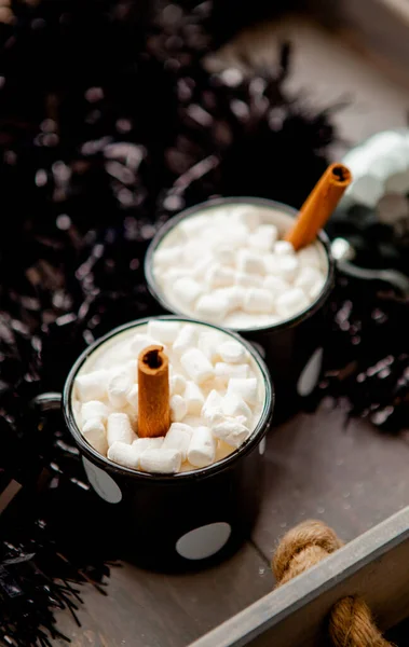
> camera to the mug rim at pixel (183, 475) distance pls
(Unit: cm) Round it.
Depth: 45 cm.
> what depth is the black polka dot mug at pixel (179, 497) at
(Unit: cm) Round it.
Approximately 46 cm.
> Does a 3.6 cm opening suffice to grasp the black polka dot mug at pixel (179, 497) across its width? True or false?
false
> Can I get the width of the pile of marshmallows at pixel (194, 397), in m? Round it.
About 0.08 m.
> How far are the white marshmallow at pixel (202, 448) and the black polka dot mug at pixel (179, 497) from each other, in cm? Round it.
Just about 2 cm.
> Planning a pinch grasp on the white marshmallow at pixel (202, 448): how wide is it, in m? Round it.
Probably around 0.01 m.
